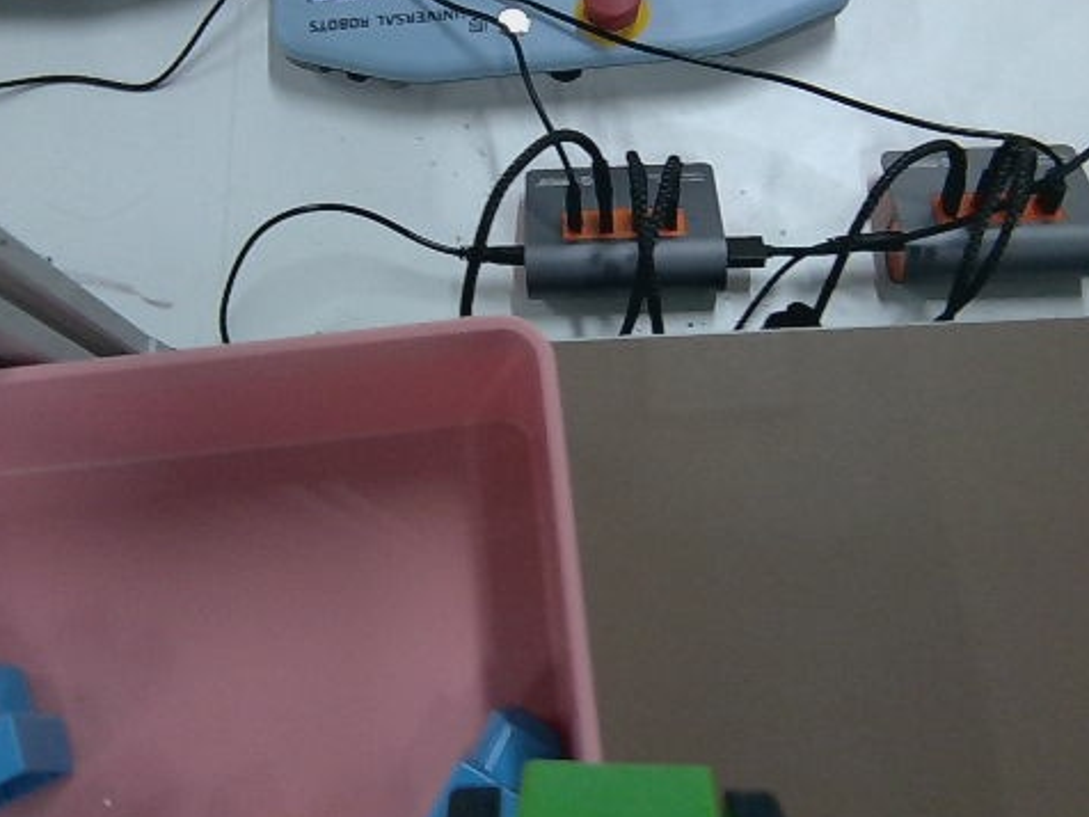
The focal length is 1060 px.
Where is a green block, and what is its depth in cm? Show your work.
Position in the image: (566, 795)
Opposite edges: (522, 794), (717, 794)
Apparent size = 717 - 522 = 195 px
True size ≈ 3.1 cm
Depth = focal length · true size / apparent size = 1060 · 3.1 / 195 = 16.9 cm
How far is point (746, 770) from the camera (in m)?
0.35
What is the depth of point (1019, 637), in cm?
36.0
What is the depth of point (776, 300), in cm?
51.1
